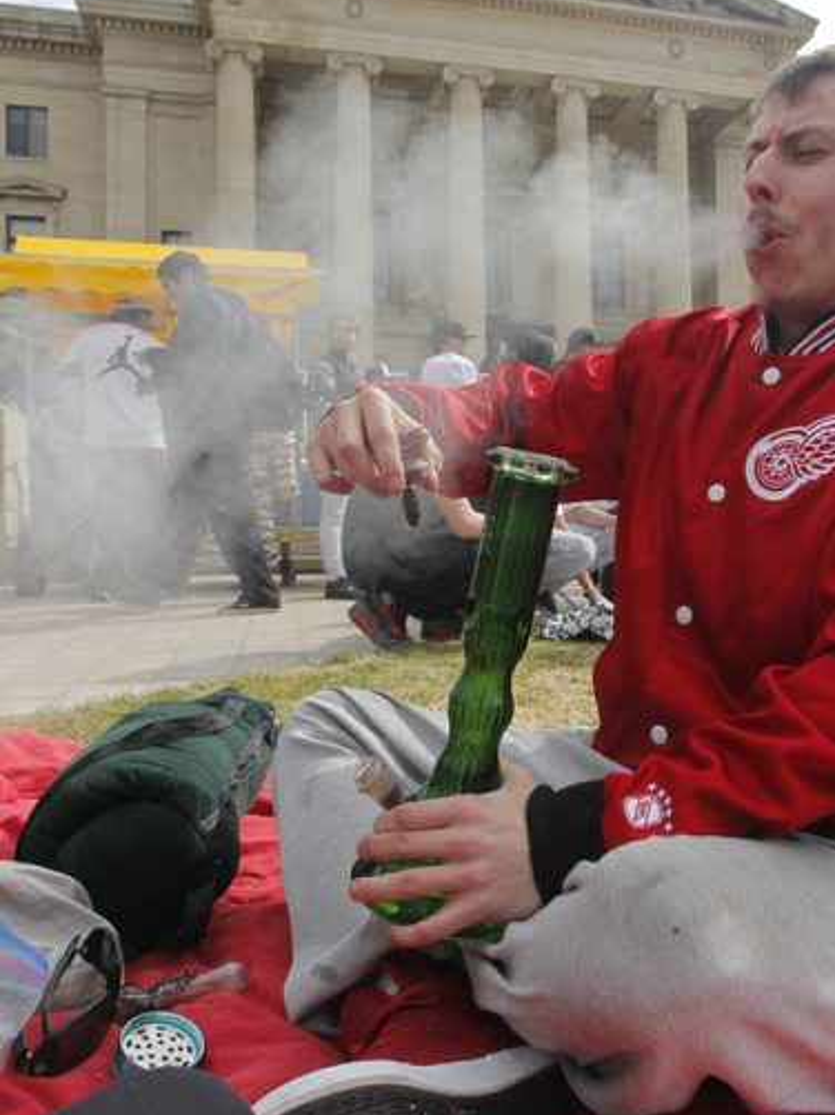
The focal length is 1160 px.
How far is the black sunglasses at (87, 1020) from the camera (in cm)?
158.4
